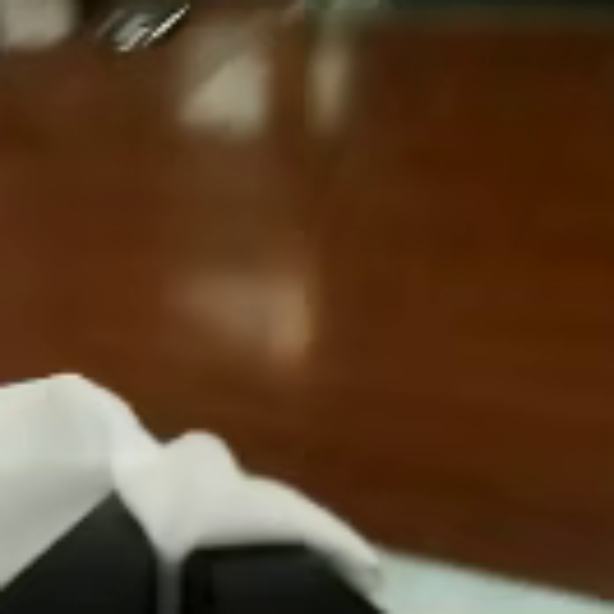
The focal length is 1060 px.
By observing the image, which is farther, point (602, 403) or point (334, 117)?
point (334, 117)

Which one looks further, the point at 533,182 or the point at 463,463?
the point at 533,182

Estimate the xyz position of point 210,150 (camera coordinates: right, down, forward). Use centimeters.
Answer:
(-21.1, -34.4, 230.4)

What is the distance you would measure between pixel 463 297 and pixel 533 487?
0.431 metres

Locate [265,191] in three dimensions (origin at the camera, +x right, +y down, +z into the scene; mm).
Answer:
(-85, -237, 2174)

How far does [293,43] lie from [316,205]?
0.684 meters

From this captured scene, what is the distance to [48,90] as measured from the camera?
2545 mm

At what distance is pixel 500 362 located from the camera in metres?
1.759

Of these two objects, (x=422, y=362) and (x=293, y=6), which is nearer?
(x=422, y=362)

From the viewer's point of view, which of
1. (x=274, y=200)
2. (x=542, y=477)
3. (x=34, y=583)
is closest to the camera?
(x=34, y=583)

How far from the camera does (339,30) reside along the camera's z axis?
2673mm

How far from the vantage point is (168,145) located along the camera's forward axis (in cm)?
232.6

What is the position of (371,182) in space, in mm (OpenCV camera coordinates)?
(129, -253, 2176)

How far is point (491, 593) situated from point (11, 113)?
1975 millimetres

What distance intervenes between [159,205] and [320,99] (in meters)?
0.509

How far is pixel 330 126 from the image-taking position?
7.692ft

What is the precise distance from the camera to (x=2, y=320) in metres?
1.884

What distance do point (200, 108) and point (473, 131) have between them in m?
0.615

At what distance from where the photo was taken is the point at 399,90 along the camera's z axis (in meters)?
2.442

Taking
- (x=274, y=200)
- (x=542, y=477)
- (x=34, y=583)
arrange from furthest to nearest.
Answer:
1. (x=274, y=200)
2. (x=542, y=477)
3. (x=34, y=583)

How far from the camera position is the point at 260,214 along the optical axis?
6.919ft

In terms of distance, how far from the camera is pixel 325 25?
2694 millimetres

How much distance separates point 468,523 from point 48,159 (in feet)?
4.233
